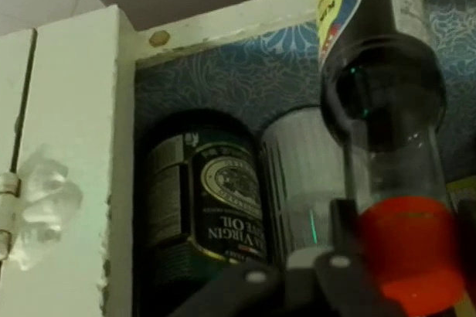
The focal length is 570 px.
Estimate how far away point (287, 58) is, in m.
0.32
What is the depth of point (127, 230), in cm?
23.9
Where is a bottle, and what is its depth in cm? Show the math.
Location: (378, 64)
Opposite edges: (330, 131), (440, 121)
Size in the image = √((440 − 330)² + (131 − 121)²) = 110 px
Actual size ≈ 3.7 cm
Distance = focal length × actual size ÷ size in the image = 570 × 3.7 ÷ 110 = 19.2 cm
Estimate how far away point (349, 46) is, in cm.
19.7
